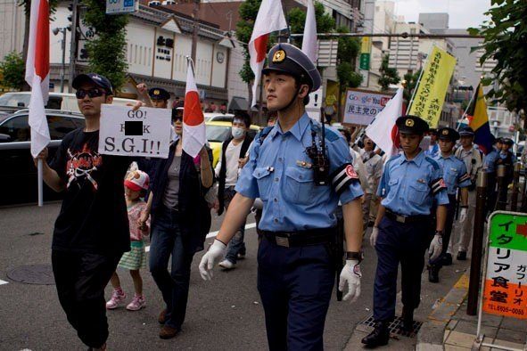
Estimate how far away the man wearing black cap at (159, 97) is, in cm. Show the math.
Edge pixels: (149, 96), (170, 96)
Real size ≈ 19.2 cm
Size in the image = 170 - 149 = 21 px
Focal length ≈ 620 px
Distance from the camera = focal length * real size / size in the image = 620 * 19.2 / 21 = 566.9 cm
